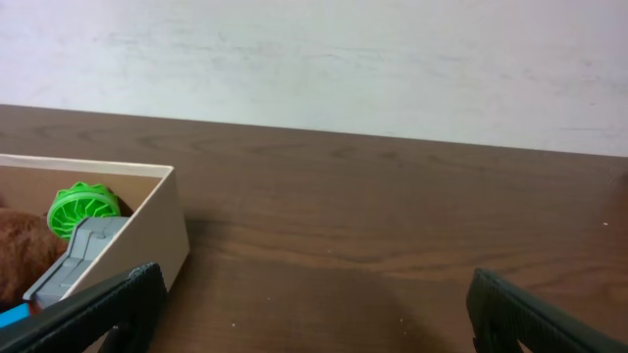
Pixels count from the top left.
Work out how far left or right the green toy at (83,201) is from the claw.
Just about 0.189 metres to the left.
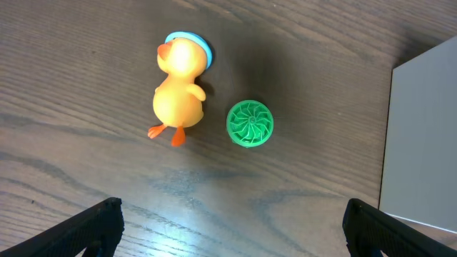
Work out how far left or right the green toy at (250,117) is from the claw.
Just about 0.022 metres to the right.
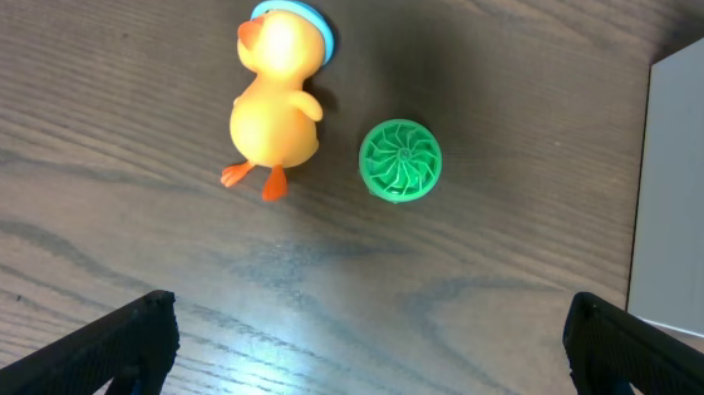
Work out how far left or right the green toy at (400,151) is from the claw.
Just about 0.022 metres to the right.
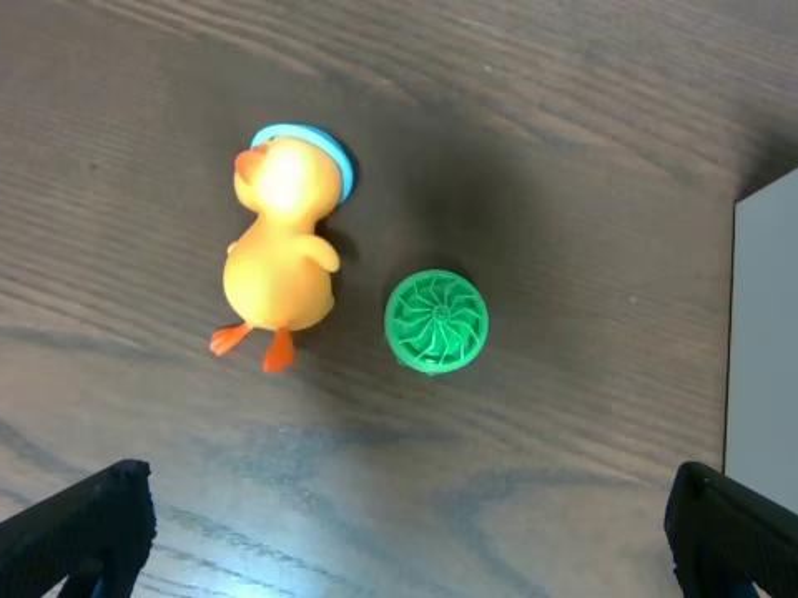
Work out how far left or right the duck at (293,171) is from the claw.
Just about 0.051 metres to the left.
